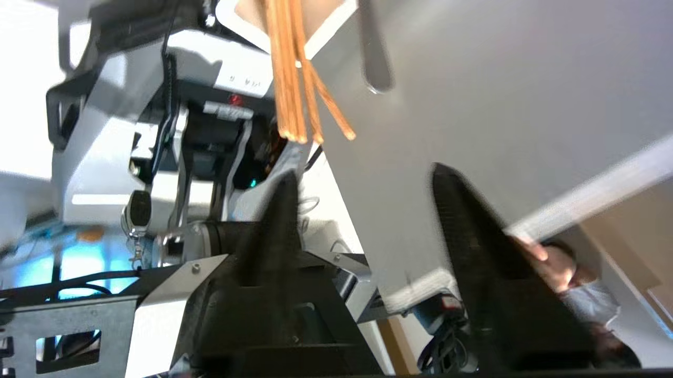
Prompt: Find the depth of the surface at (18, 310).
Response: roughly 329 mm

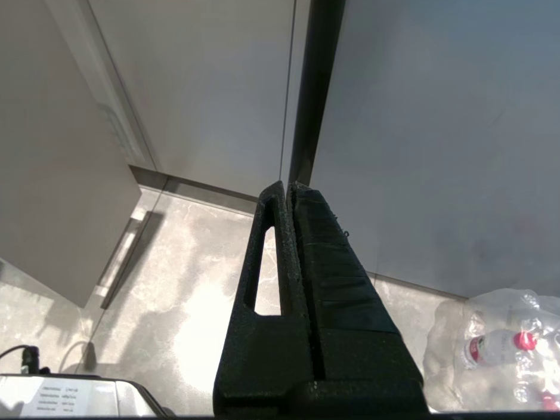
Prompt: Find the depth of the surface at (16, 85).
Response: roughly 460 mm

